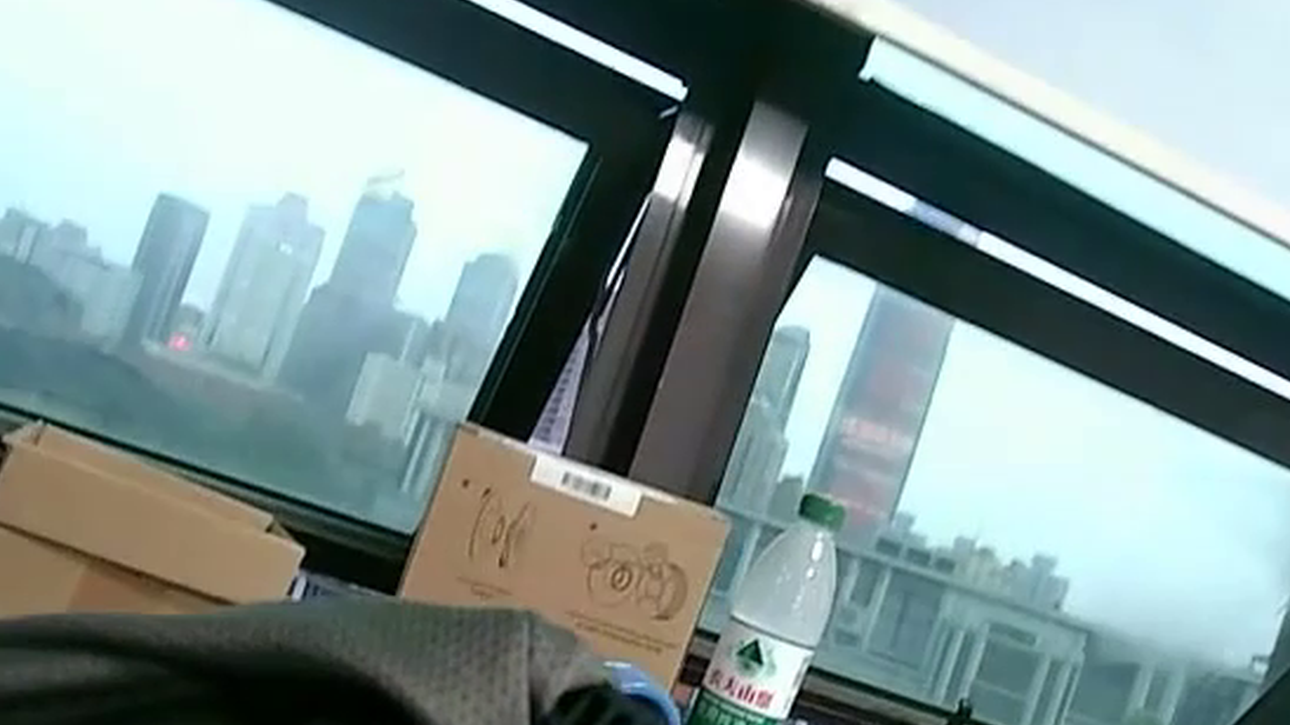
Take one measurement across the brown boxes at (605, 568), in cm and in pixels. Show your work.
Real span ≈ 18.6 cm
Opposite edges: (427, 507), (703, 602)
Apparent span = sqrt((703 - 427)^2 + (602 - 507)^2) = 292 px
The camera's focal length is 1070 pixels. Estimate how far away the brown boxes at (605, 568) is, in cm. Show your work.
Depth = focal length * real span / apparent span = 1070 * 18.6 / 292 = 68.2 cm
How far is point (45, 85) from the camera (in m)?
0.811
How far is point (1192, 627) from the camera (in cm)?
111.3
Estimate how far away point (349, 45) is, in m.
0.841
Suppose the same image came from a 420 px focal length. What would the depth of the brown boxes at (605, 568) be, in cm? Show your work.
Depth = focal length * real span / apparent span = 420 * 18.6 / 292 = 26.8 cm
